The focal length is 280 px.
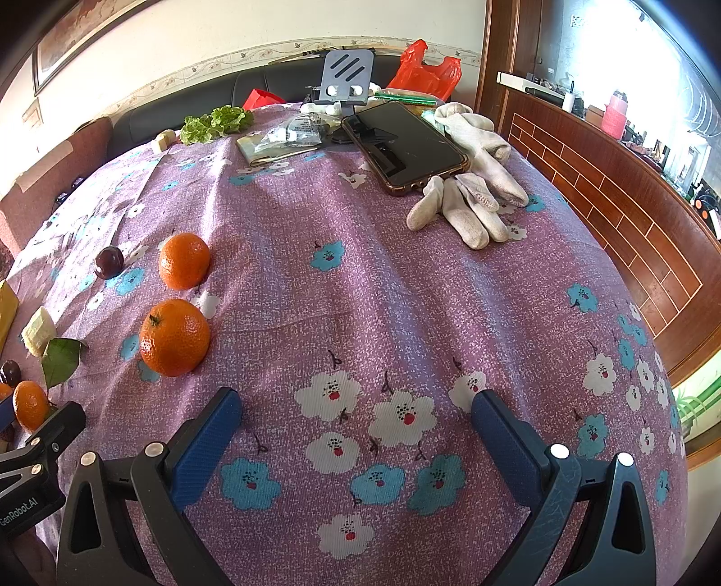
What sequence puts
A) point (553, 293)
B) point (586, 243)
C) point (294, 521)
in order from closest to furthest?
point (294, 521) < point (553, 293) < point (586, 243)

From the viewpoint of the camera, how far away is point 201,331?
0.369 feet

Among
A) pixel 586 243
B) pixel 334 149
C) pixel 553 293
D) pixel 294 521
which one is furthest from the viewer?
pixel 334 149

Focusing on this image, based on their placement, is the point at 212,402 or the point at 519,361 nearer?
the point at 212,402

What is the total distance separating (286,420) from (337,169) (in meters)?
0.199

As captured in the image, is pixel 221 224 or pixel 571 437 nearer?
pixel 571 437

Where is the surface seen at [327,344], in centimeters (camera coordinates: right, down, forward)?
(-1.3, 1.5, 12.6)

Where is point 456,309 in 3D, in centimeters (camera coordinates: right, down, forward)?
(5.0, -0.1, 13.3)

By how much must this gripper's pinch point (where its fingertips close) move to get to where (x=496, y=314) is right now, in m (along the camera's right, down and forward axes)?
(0.071, -0.035, 0.001)

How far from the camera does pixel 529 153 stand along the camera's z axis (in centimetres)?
75.7

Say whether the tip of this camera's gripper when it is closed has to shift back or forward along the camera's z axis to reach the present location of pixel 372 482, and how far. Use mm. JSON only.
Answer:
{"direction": "back", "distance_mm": 39}

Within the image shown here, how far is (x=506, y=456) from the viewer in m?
0.073

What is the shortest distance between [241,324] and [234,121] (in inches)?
14.72

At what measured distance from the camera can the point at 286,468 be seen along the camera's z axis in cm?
9.3

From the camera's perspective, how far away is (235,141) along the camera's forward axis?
0.292m

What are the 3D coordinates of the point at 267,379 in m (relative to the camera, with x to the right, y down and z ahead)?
(-0.039, 0.030, 0.115)

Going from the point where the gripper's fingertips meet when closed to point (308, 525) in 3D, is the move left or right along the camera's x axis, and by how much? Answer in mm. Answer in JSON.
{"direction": "left", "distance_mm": 19}

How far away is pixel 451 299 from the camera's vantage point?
137 mm

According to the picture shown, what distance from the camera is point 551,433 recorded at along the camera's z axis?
92mm

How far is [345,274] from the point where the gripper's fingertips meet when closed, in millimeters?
61

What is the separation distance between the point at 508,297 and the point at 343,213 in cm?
11.6

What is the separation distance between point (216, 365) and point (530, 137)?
3.788ft

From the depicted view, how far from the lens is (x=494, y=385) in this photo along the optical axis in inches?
4.14

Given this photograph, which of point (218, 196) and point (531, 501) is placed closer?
point (531, 501)

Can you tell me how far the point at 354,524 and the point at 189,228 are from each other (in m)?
0.228

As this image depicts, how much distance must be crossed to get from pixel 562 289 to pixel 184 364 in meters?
0.208

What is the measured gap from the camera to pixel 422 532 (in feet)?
0.252
